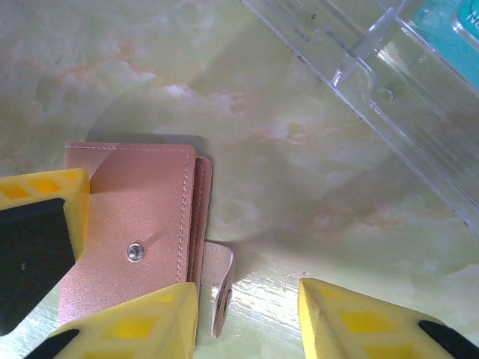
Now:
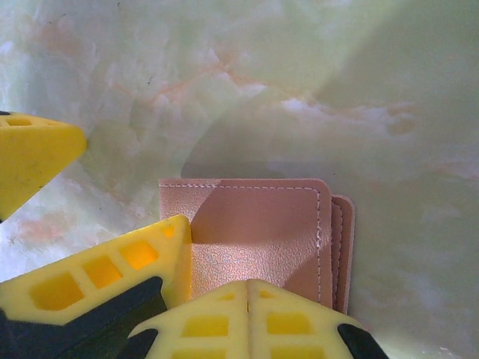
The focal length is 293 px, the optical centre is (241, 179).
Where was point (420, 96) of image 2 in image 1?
[248, 89]
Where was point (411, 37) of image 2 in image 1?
[243, 54]
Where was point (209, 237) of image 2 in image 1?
[106, 186]
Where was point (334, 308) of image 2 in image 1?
[197, 231]
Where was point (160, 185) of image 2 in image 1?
[66, 147]
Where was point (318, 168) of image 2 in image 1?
[189, 134]
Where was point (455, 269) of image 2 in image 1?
[266, 195]
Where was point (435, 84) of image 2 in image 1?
[255, 82]
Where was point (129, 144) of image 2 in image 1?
[34, 114]
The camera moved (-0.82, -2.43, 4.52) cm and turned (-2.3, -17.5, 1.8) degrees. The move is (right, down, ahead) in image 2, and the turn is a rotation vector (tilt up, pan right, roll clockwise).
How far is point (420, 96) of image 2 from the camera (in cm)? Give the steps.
Same point in image 1: (248, 89)
Lens distortion: small
With the camera's turn undone = (248, 89) rotated by (2.3, 17.5, -1.8) degrees = (339, 69)
Parallax in x = 339 - 420 = -81 px
Pixels from centre = 339 - 241 = 98 px
Depth = (focal length · move right - pixels from centre · move ahead) / parallax = (293 · (-0.82) - 98 · 4.52) / (-81) = (-240.26 - 442.96) / (-81) = -683.22 / (-81) = 8.4 cm
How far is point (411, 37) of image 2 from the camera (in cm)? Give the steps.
Same point in image 1: (243, 54)
Lens distortion: small
With the camera's turn undone = (243, 54) rotated by (2.3, 17.5, -1.8) degrees = (332, 32)
Parallax in x = 332 - 411 = -79 px
Pixels from centre = 332 - 241 = 91 px
Depth = (focal length · move right - pixels from centre · move ahead) / parallax = (293 · (-0.82) - 91 · 4.52) / (-79) = (-240.26 - 411.32) / (-79) = -651.58 / (-79) = 8.2 cm
